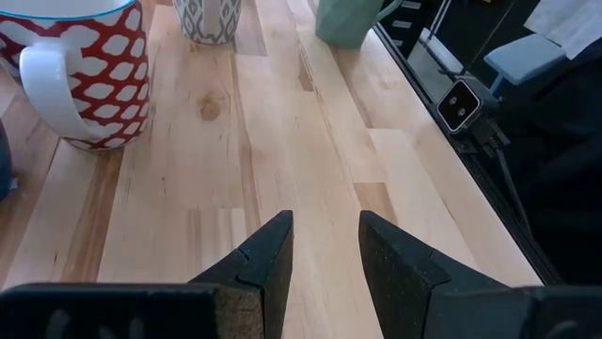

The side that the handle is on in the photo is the left.
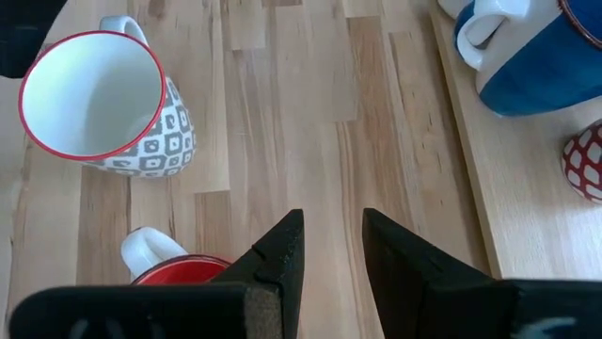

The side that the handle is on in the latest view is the left.
